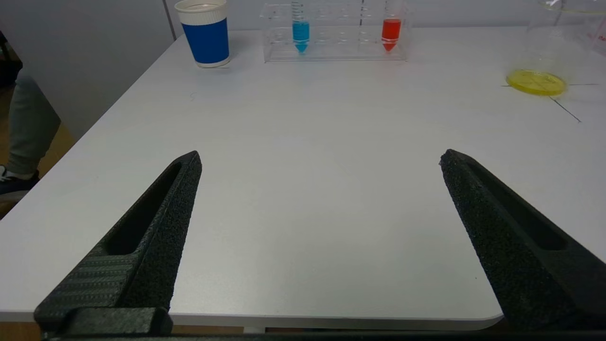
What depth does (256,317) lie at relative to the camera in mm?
209

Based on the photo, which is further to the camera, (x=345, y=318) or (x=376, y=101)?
(x=376, y=101)

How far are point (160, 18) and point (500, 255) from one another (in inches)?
30.67

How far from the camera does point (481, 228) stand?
93 mm

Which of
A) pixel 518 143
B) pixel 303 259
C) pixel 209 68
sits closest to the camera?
pixel 303 259

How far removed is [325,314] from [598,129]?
389mm

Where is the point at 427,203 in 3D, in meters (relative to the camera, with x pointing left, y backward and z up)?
(-0.117, -0.278, -0.032)

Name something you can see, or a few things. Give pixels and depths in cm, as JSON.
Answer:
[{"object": "white table", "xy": [303, 189], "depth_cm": 29.6}]

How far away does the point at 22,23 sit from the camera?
71.9cm

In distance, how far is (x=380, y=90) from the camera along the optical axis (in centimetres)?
43.9

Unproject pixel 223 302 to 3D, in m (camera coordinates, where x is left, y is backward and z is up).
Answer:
(0.054, -0.215, -0.095)

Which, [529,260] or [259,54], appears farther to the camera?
[259,54]

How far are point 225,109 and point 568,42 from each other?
1.461 feet

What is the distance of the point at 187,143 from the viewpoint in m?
0.359

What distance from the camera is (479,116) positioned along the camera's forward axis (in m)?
0.381

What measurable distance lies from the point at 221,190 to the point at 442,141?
0.249 m

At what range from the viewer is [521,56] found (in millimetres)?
428

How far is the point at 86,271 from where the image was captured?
0.068 m
